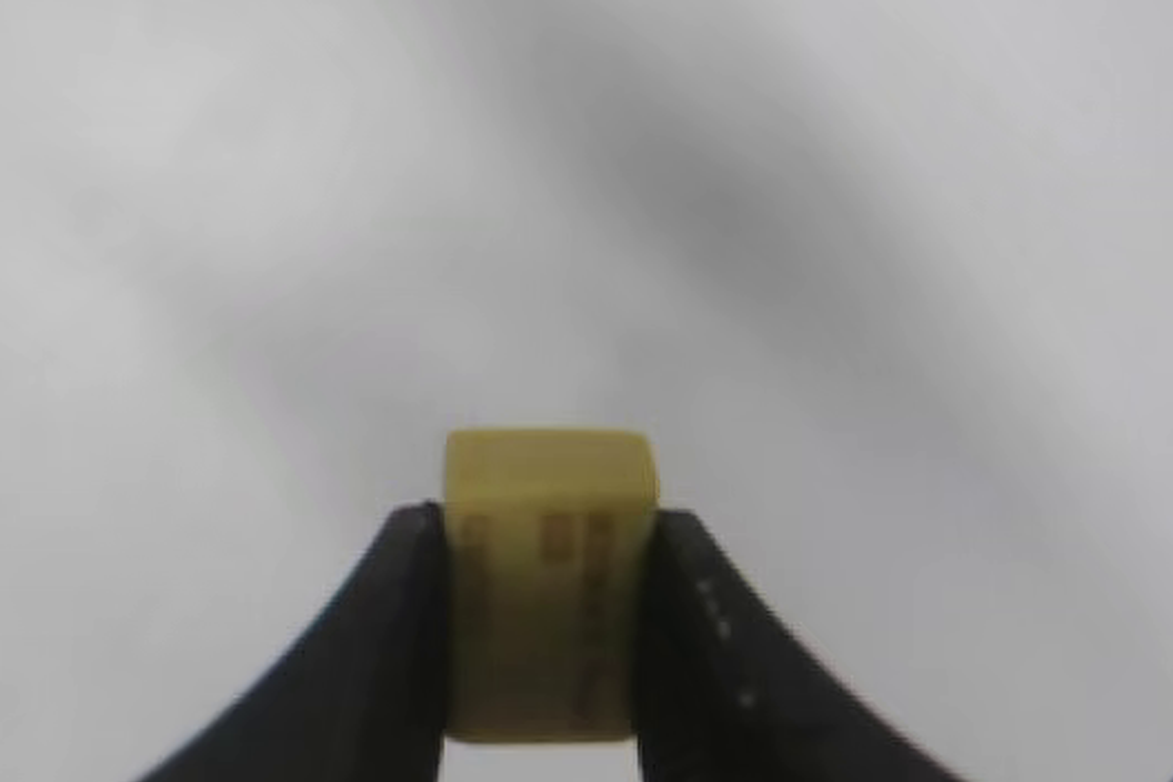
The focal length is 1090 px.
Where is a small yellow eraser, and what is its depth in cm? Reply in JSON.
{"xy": [545, 474], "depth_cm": 10.9}
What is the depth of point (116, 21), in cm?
18.5
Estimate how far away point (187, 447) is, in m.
0.20
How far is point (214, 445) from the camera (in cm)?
20.1
